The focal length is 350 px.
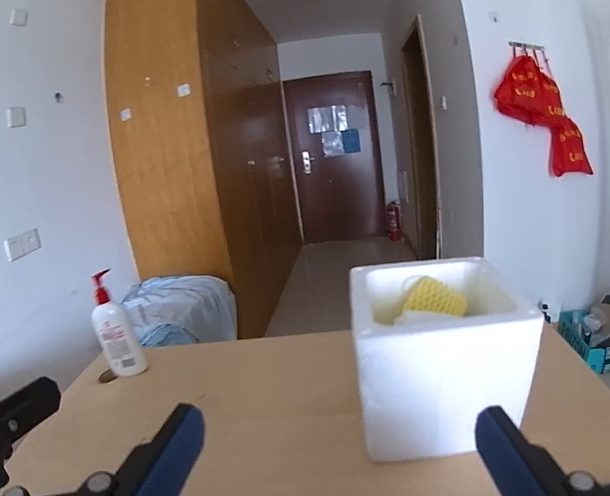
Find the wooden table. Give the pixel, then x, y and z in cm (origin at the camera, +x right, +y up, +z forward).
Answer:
[315, 493], at (0.6, -23.7, 28.2)

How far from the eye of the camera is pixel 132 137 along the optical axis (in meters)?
1.638

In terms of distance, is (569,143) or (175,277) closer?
(569,143)

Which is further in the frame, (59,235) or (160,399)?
(59,235)

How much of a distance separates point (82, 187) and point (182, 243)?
61.8 centimetres

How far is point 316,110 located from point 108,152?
269.7cm

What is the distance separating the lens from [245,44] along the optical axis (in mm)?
2359

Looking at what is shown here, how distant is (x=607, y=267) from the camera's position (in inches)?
56.09

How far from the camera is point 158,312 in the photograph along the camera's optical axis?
4.842ft

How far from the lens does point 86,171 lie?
4.802 feet

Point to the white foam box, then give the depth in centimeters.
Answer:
(445,379), 26.9 centimeters

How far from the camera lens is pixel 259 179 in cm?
250.2

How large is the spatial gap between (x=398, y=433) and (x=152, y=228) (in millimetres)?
1752

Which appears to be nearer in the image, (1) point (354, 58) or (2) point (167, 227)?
(2) point (167, 227)

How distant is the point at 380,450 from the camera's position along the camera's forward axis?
300 mm

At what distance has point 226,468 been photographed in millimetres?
332

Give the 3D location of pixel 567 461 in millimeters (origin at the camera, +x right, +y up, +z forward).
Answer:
(269, -209, 235)

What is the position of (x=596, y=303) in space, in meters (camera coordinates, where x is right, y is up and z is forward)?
(1.586, -0.231, 1.422)

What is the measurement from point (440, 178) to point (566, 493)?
227.5 centimetres

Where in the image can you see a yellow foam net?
(437,295)
